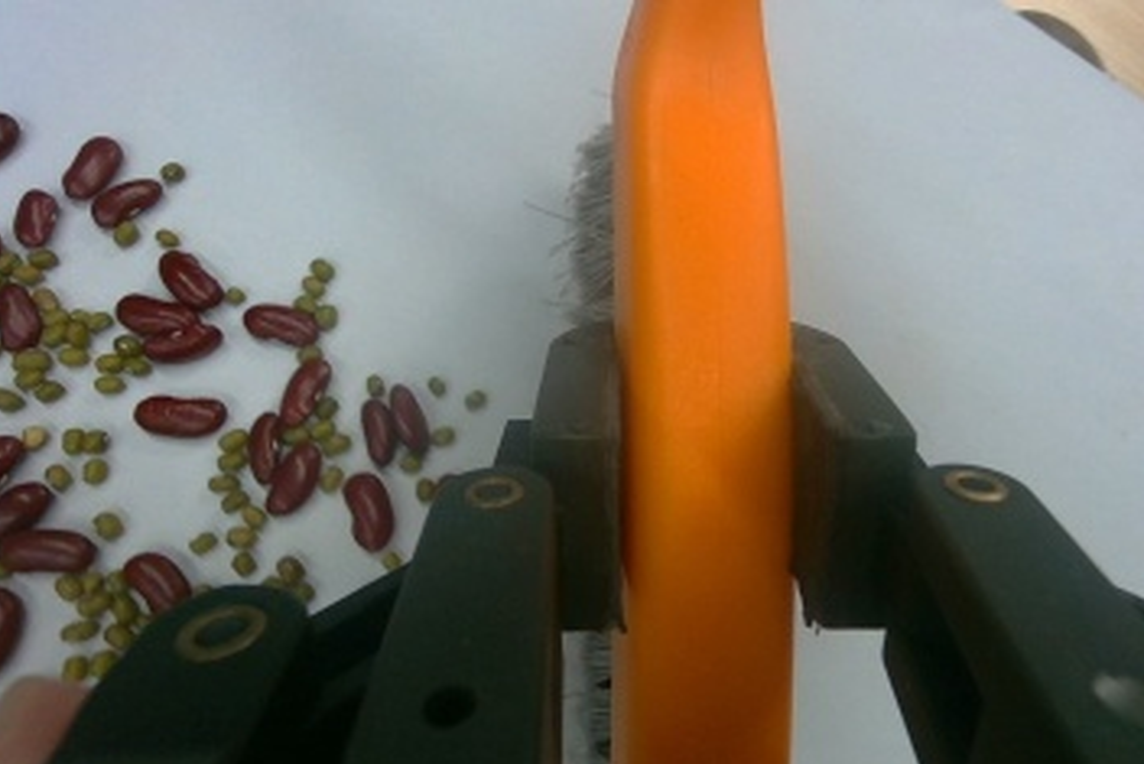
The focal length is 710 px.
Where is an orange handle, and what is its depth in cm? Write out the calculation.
Pixel: (703, 648)
Opposite edges: (625, 390), (788, 390)
Apparent size = 788 - 625 = 163 px
Actual size: about 2.0 cm
Distance from the camera = focal length * actual size / apparent size = 710 * 2.0 / 163 = 8.7 cm
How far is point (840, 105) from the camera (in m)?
0.210
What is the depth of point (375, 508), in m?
0.150
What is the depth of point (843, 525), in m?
0.076
